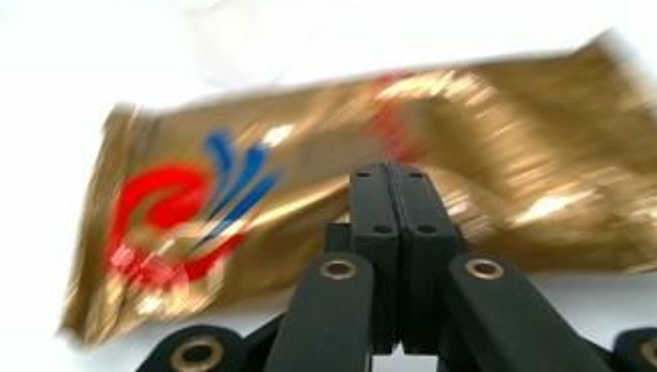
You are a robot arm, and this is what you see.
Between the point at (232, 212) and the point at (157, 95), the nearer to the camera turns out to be the point at (232, 212).
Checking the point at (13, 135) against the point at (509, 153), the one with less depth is the point at (509, 153).
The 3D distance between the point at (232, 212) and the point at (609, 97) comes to 12.2 cm.
